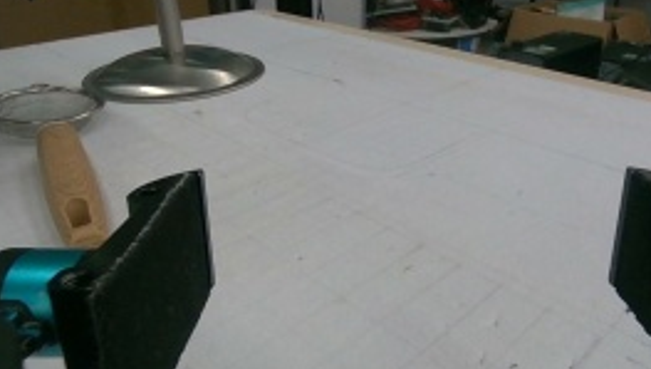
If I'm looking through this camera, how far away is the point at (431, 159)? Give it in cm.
30.2cm
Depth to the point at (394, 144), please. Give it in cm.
32.2cm
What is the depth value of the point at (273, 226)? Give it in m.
0.246m
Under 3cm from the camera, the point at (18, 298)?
no
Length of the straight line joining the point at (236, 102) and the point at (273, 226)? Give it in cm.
17.9cm
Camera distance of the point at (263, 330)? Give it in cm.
18.6cm
